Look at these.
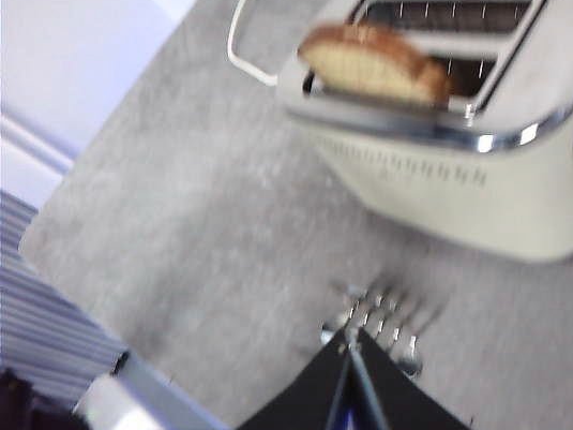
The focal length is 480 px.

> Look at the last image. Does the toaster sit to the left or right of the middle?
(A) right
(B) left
A
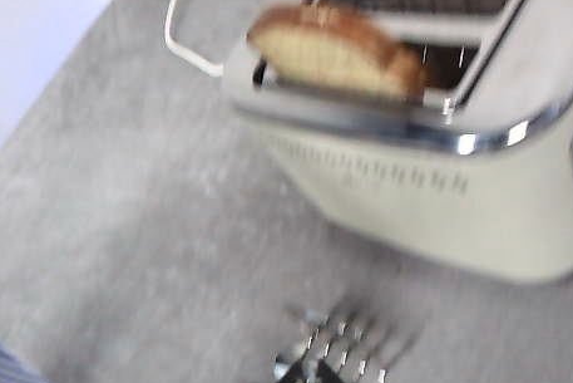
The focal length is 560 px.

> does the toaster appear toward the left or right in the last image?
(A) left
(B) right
B
